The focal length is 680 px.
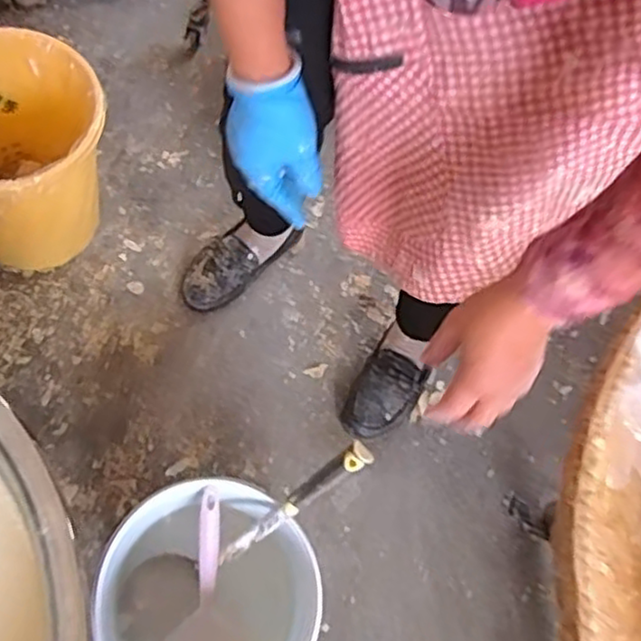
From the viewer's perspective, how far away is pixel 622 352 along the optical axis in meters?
0.601

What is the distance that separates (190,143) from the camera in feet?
3.649

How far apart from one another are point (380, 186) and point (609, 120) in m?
0.224

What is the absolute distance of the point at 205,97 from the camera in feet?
3.824

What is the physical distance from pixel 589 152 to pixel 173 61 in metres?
0.842

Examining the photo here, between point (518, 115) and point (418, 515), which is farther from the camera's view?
point (418, 515)

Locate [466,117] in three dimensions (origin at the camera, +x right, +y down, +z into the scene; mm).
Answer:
(120, -168, 561)

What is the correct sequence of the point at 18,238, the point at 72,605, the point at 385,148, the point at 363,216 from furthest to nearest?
the point at 18,238 > the point at 363,216 > the point at 385,148 > the point at 72,605

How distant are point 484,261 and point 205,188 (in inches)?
21.88

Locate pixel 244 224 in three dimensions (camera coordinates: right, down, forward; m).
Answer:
(-0.112, -0.142, 0.993)

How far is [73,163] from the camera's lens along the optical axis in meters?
0.770

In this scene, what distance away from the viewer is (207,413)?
37.56 inches

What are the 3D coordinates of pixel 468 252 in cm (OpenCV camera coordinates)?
(14.2, -6.6, 66.3)

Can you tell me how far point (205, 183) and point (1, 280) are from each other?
34.9 cm

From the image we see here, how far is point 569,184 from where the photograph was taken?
60.6 cm

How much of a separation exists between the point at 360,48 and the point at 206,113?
2.135 feet

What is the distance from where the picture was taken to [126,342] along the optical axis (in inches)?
38.10

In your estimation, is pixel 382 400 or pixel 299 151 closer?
pixel 299 151

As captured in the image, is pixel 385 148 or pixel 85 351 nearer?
pixel 385 148

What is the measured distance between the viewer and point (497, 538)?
3.145 ft

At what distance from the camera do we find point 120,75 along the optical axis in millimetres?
1125

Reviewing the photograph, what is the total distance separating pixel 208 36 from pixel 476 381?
908 millimetres

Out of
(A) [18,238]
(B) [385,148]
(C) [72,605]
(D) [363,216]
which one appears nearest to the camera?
(C) [72,605]
